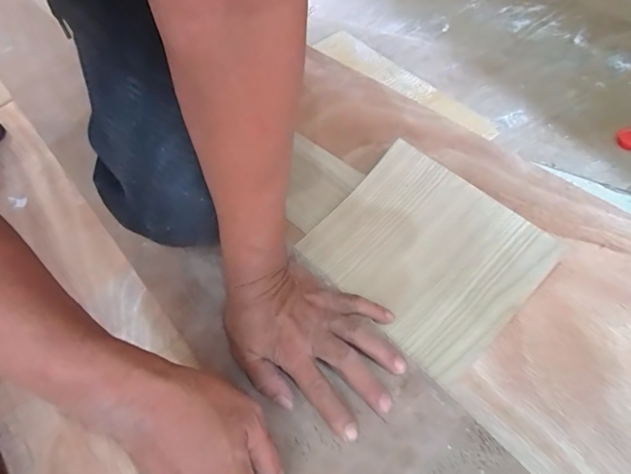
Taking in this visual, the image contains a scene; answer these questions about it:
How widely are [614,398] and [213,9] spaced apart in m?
0.392

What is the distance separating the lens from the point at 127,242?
44.8 centimetres

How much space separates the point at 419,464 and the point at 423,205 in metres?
0.248

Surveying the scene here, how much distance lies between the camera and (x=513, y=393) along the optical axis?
1.078 feet

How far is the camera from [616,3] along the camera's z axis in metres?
0.870

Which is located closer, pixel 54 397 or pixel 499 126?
pixel 54 397

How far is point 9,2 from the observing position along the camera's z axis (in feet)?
2.763

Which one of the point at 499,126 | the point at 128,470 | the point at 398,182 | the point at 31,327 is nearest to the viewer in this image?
the point at 31,327

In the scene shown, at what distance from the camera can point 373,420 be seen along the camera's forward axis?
0.319 meters

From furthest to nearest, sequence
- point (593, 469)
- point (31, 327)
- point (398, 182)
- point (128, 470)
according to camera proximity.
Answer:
point (398, 182) → point (128, 470) → point (593, 469) → point (31, 327)

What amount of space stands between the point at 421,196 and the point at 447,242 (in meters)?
0.061

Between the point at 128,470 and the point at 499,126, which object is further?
the point at 499,126

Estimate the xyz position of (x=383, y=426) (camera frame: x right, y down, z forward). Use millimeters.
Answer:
(54, 149, 315)

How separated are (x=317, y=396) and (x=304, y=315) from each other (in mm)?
66

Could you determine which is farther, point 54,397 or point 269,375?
point 269,375

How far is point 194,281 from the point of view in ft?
1.359

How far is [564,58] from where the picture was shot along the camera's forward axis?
79.2 centimetres

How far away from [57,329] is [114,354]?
35 millimetres

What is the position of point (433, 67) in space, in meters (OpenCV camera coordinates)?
(0.244, -0.350, 0.827)

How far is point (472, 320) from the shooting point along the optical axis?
0.368 metres

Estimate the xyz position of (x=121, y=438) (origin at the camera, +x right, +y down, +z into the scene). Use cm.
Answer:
(-11.7, 12.2, 24.1)

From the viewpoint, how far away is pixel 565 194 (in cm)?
43.5

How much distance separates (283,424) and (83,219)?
357 millimetres
